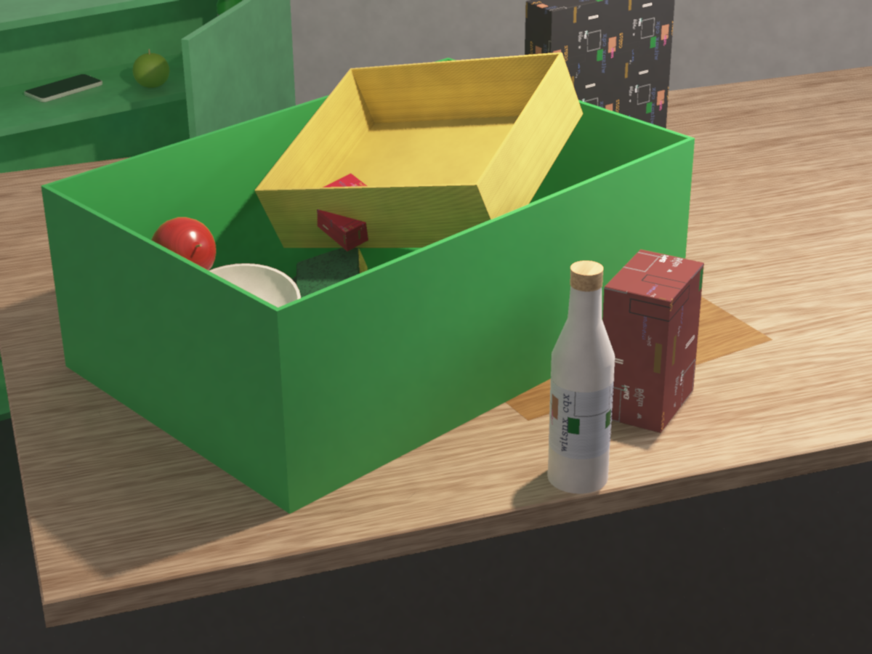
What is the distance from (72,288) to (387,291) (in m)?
0.394

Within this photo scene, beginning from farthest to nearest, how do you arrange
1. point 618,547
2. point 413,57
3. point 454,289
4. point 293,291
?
point 413,57 → point 618,547 → point 293,291 → point 454,289

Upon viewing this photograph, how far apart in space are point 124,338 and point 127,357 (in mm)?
23

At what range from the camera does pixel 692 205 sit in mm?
2125

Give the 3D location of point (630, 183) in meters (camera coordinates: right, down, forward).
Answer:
(0.212, -0.157, 1.689)

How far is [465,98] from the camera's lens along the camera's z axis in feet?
5.971

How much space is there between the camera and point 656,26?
6.464 feet

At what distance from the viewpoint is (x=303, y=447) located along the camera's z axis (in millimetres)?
1467

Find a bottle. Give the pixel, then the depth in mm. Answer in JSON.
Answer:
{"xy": [581, 389], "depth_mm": 1458}

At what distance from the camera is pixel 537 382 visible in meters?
1.695

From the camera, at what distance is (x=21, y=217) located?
2103 millimetres

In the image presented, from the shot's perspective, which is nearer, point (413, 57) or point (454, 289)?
point (454, 289)

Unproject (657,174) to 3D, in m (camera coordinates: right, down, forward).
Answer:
(0.247, -0.170, 1.719)

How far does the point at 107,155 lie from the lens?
3289mm

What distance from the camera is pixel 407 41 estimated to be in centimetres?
433.2

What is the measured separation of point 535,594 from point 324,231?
1130 millimetres

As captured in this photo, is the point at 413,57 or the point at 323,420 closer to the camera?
the point at 323,420

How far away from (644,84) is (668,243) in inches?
12.12
